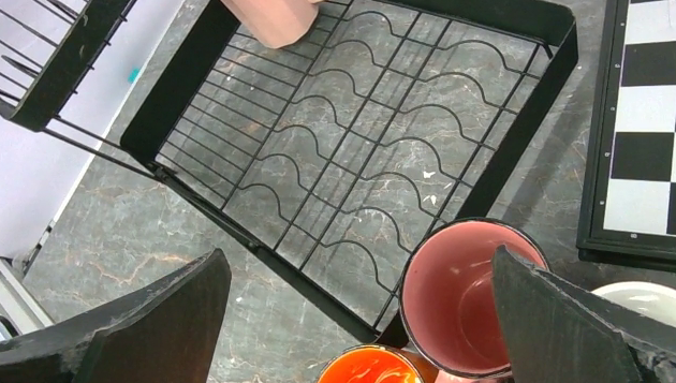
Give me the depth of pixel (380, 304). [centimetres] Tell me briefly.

The camera is separated from pixel (380, 304) by 38.7 cm.

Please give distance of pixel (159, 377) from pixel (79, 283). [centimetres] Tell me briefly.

The distance from pixel (159, 377) to pixel (79, 283) is 59.3 cm.

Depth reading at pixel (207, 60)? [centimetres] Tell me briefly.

Measured from the camera, pixel (207, 60) is 58.2 cm away.

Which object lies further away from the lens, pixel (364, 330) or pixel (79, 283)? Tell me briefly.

Of the pair pixel (364, 330) and pixel (79, 283), the one farther out is pixel (79, 283).

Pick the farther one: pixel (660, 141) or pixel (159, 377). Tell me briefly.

Out of pixel (660, 141) and pixel (159, 377), the one further from the camera is pixel (660, 141).

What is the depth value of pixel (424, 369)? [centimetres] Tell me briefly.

Relative to the camera, pixel (424, 369) sits at a depth of 28.4 cm.

